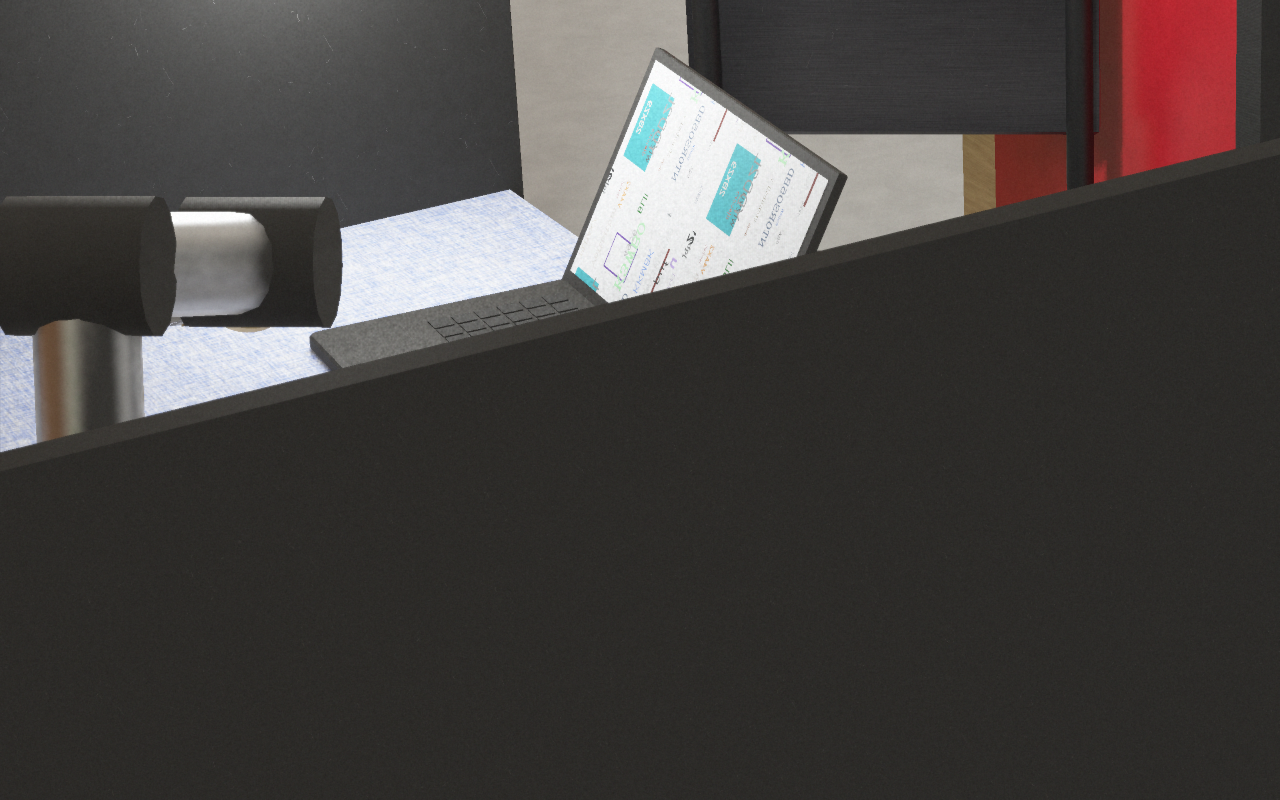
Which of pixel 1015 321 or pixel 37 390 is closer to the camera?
pixel 1015 321

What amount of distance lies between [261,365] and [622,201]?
0.306 m

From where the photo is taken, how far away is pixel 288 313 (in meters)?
2.525

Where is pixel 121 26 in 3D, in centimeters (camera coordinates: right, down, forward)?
(-40.9, -29.5, 306.2)

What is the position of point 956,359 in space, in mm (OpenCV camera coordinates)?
(160, -20, 1962)

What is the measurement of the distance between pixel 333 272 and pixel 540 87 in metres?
3.434

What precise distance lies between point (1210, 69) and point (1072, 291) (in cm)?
188.0

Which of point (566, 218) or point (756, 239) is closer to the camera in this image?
point (756, 239)

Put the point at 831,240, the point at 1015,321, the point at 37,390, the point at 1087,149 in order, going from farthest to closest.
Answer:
the point at 831,240
the point at 1087,149
the point at 37,390
the point at 1015,321

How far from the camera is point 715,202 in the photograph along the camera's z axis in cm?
288.1

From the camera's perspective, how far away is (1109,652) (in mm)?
2077

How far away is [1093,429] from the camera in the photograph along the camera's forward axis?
201.9 centimetres

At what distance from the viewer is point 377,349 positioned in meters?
2.946

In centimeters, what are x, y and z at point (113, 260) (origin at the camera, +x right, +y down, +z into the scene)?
(-31.7, -8.4, 233.4)

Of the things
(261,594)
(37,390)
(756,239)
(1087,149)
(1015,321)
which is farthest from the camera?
(1087,149)

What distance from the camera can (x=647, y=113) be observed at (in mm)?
3002

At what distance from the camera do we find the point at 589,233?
3.035 m

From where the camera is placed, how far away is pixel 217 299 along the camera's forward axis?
97.25 inches

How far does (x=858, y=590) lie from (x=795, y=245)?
0.813 metres

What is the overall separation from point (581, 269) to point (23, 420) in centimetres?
45.3

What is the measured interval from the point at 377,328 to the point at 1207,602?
3.397 ft

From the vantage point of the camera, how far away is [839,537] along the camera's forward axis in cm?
196.7

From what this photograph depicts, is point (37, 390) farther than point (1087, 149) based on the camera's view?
No
